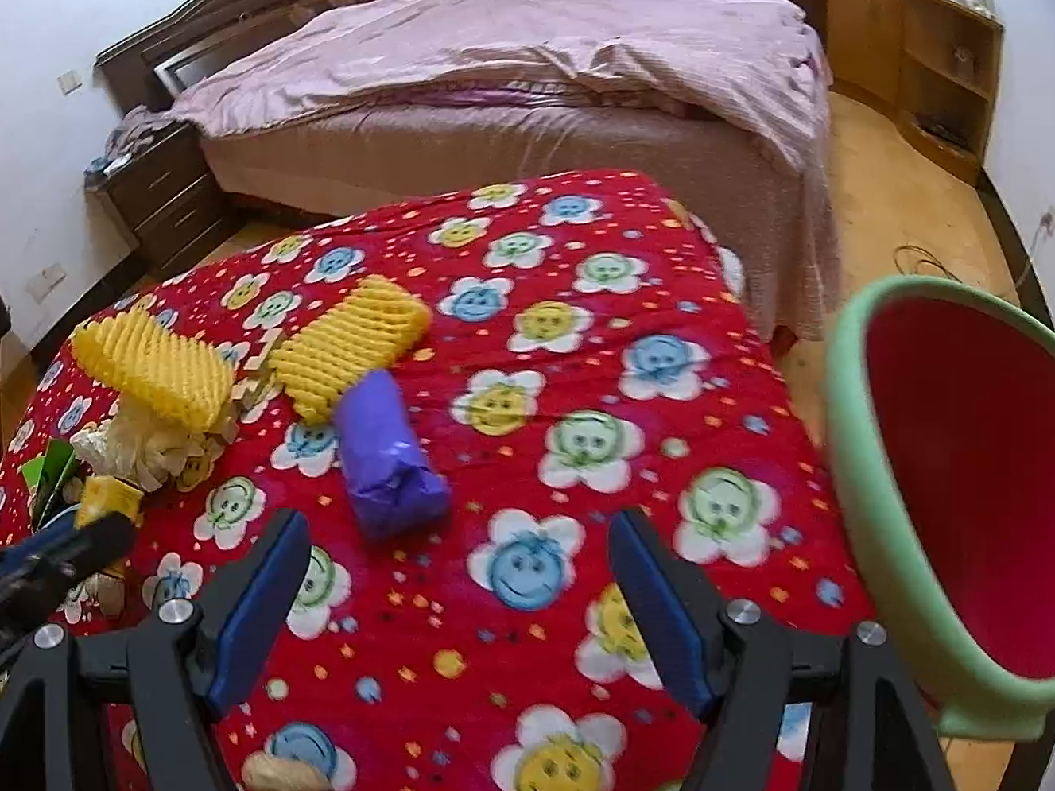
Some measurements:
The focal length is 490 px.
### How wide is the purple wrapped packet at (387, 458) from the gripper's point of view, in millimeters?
about 32 mm

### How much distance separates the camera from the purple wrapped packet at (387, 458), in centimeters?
about 17.1 cm

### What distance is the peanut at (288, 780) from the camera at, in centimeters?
about 11.3 cm

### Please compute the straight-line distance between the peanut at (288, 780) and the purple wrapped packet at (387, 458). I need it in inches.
about 4.8 in

